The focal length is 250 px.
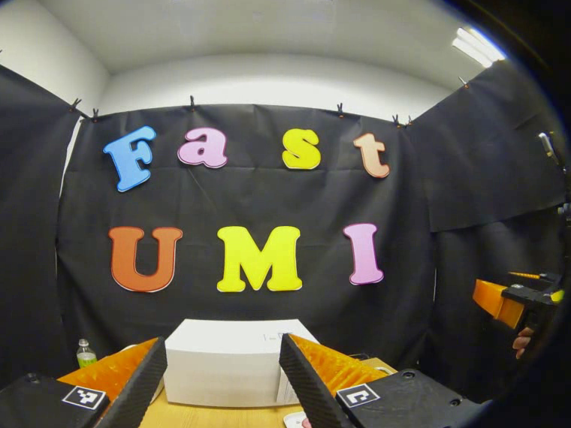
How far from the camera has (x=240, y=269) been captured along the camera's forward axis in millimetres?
862

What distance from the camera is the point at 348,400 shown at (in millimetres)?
63

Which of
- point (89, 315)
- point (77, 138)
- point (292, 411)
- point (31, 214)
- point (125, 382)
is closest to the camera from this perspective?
point (125, 382)

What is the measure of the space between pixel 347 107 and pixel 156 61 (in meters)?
1.623

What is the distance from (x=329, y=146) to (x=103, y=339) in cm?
137.7

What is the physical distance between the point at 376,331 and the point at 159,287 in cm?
90.1

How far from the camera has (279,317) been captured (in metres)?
0.828

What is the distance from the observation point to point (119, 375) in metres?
0.068

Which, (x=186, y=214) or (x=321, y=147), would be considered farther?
(x=321, y=147)

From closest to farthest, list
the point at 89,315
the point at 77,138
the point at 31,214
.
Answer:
the point at 31,214 < the point at 89,315 < the point at 77,138

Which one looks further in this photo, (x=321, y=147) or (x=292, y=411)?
(x=321, y=147)

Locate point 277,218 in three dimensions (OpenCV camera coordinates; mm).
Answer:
(-30, 22, 946)

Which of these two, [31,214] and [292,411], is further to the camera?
[31,214]

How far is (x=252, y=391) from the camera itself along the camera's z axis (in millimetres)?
429

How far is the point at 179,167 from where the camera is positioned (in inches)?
35.73

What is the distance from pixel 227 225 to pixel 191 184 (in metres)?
0.243

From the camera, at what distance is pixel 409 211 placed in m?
1.012

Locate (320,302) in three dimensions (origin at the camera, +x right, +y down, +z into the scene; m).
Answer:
(0.149, 0.377, 0.859)

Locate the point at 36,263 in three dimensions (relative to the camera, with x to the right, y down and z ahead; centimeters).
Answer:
(-88.7, 18.8, 49.8)

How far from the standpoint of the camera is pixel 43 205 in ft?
1.860

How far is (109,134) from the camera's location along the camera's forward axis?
837 mm

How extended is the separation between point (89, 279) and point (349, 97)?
1691 mm

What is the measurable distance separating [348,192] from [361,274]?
1.255 ft
